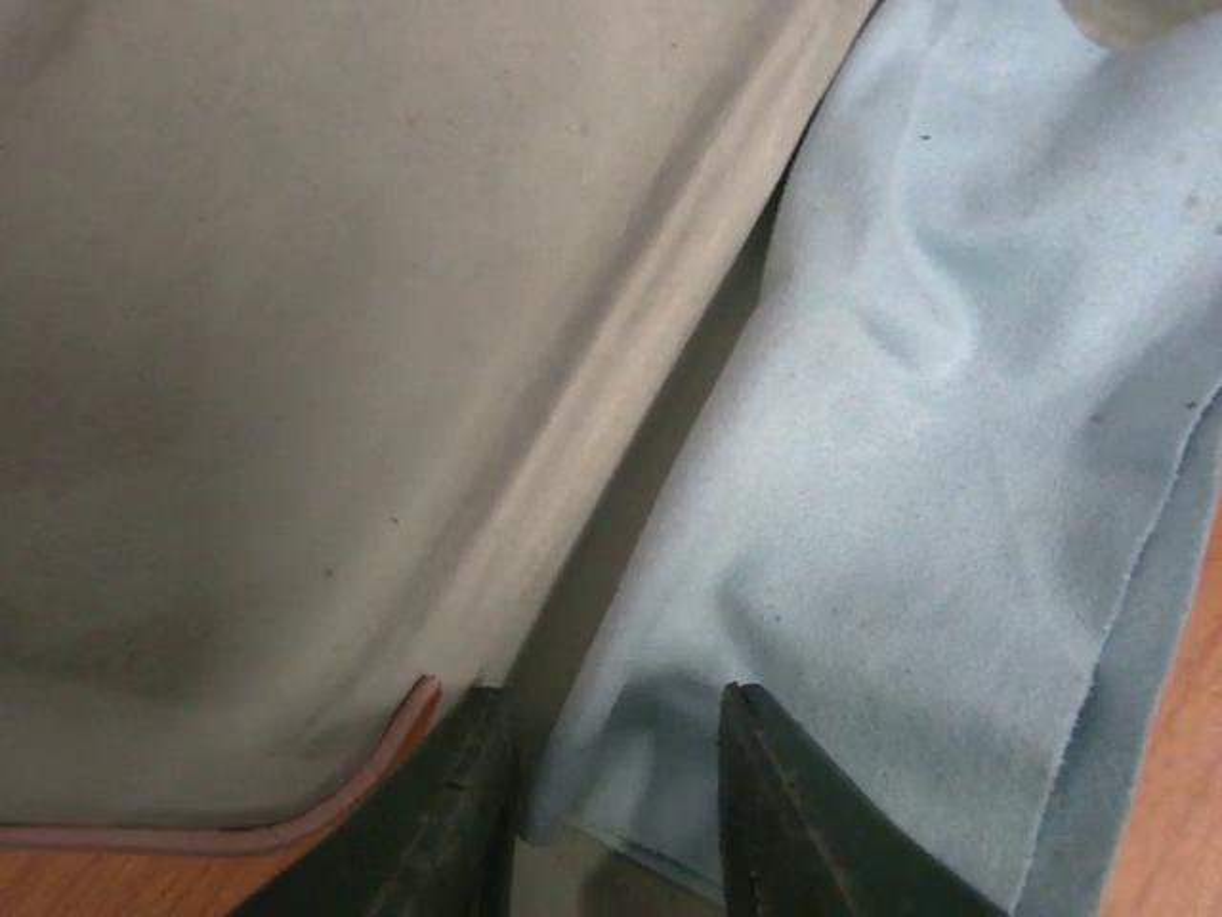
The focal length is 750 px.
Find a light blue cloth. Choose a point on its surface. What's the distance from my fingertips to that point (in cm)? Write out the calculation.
Where the fingertips would meet: at (615, 734), depth ~ 9.5 cm
Light blue cloth: at (913, 501), depth ~ 9.4 cm
Forward = object depth - fingertip depth = 9.4 - 9.5 = -0.1 cm
Right of the fingertips ~ 3.8 cm
Down from the fingertips ~ -3.0 cm
Straight-line distance = sqrt(forward**2 + right**2 + down**2) = sqrt((-0.1)**2 + 3.8**2 + (-3.0)**2) = 4.8 cm
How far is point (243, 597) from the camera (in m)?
0.104
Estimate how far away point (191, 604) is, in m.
0.104
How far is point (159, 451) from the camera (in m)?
0.109
